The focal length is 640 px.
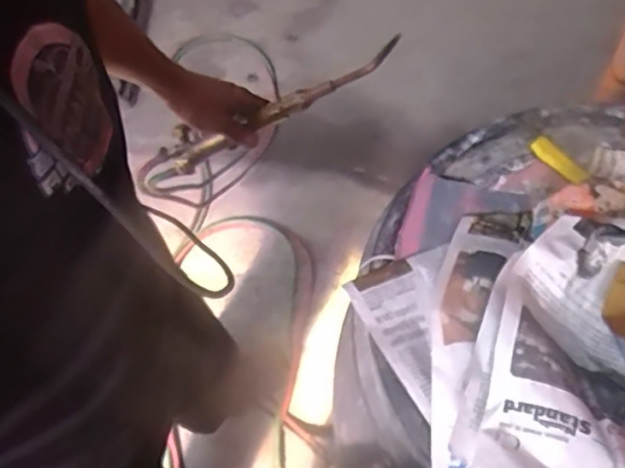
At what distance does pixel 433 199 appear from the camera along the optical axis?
0.57 meters

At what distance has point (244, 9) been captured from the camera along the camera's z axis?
2.21m

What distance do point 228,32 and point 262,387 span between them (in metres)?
1.32

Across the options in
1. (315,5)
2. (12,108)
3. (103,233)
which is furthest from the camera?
(315,5)

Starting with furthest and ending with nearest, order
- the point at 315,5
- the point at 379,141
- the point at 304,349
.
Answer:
the point at 315,5, the point at 379,141, the point at 304,349

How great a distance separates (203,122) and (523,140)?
0.36 metres

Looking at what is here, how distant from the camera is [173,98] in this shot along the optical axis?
28.20 inches

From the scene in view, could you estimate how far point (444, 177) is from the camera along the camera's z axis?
577mm

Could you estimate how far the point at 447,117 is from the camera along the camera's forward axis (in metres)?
2.08

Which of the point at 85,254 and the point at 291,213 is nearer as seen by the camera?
the point at 85,254

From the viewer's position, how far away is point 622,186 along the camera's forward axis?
51.5 cm

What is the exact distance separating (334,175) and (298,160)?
206mm

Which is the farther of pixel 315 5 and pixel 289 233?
pixel 315 5

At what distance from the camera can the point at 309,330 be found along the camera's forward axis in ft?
4.90

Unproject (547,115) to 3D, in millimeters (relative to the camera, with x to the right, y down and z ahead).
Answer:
(219, -110, 596)

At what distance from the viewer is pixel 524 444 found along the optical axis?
0.38 metres

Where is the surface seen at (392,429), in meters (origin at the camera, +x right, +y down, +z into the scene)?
(0.060, 0.148, 0.486)

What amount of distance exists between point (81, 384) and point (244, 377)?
3.541ft

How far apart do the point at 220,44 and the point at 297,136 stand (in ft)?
1.59

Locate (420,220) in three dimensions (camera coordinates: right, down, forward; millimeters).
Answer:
(92, -11, 549)

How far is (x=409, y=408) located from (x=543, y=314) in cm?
11.5

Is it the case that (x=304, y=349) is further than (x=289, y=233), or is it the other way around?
(x=289, y=233)

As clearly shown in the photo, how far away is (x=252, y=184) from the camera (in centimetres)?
180.6
